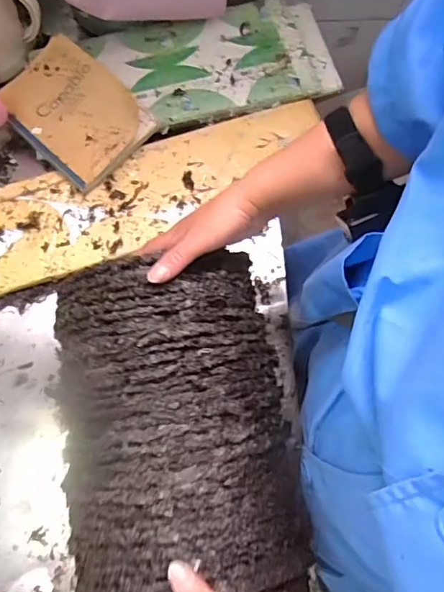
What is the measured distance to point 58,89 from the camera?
0.640m

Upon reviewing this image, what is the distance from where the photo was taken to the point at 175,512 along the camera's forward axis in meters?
0.373

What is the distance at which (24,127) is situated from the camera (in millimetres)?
629

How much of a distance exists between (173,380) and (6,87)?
51.7 centimetres

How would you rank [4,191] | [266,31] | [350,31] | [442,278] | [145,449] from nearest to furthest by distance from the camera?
[442,278] → [145,449] → [4,191] → [266,31] → [350,31]

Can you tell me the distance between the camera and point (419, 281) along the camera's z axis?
9.78 inches

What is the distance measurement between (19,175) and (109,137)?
14.8 centimetres

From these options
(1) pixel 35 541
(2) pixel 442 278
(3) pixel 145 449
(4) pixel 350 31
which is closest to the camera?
(2) pixel 442 278

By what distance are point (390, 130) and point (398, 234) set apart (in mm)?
133

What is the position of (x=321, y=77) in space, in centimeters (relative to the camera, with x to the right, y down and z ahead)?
(14.3, -32.0, 68.2)

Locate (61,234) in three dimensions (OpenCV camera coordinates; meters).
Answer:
(-0.210, -0.083, 0.613)

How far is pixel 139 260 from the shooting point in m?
0.426

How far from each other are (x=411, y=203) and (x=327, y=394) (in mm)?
179

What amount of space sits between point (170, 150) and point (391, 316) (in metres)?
0.471

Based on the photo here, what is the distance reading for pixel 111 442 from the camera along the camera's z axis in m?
0.387

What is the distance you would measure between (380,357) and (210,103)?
0.521 meters

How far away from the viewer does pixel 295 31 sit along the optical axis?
693mm

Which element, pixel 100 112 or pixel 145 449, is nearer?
pixel 145 449

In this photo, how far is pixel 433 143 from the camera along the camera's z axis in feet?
0.801

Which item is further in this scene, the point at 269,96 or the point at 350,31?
the point at 350,31

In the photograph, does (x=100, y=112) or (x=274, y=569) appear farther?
(x=100, y=112)

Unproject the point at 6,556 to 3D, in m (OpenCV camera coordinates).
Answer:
(-0.236, 0.279, 0.540)

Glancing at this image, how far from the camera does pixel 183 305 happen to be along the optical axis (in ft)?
1.347
